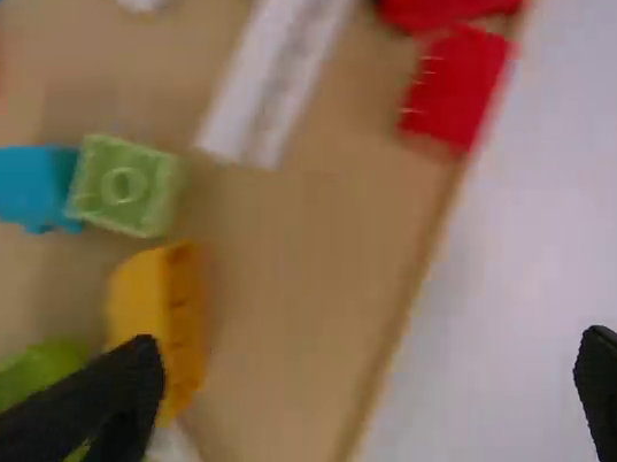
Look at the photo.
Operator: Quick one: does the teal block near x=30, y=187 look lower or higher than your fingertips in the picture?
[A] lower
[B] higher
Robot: B
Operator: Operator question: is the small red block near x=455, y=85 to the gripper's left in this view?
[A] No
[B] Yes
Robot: A
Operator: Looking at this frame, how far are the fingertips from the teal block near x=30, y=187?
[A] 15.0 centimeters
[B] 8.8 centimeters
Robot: A
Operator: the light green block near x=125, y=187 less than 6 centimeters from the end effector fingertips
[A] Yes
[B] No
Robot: B
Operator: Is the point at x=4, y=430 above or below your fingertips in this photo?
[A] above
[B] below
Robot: B
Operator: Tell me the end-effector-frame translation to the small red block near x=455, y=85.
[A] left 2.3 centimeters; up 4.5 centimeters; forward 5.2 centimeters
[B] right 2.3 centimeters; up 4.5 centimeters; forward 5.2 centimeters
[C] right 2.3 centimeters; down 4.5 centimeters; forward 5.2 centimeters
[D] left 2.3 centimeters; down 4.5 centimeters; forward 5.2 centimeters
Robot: B
